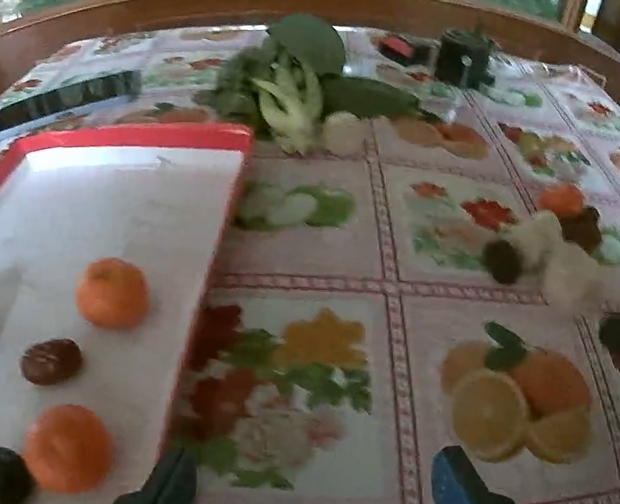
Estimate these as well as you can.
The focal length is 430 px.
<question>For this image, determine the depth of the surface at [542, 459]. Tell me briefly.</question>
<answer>Maybe 16.3 cm.</answer>
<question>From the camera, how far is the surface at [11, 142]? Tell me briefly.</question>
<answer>Maybe 34.5 cm.</answer>
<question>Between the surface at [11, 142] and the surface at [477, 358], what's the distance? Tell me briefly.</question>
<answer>Roughly 44.1 cm.</answer>
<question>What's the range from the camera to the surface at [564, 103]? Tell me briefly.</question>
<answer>About 44.9 cm from the camera.</answer>
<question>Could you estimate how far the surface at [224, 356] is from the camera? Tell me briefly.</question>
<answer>19.4 cm.</answer>
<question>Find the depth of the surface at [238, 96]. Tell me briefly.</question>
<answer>Roughly 33.2 cm from the viewpoint.</answer>
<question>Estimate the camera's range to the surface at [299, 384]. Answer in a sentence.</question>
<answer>Its depth is about 18.6 cm.</answer>
